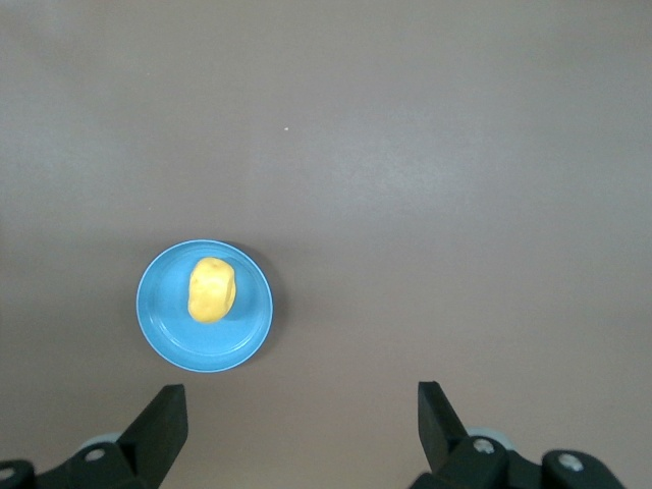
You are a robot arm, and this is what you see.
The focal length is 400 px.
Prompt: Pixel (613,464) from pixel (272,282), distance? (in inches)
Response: 24.5 inches

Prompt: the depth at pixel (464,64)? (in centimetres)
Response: 55.6 centimetres

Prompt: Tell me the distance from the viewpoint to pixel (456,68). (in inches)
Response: 21.9 inches

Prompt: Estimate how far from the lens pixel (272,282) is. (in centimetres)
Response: 59.1 centimetres

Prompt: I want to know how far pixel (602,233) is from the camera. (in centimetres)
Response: 58.7 centimetres

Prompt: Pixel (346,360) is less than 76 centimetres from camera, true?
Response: yes

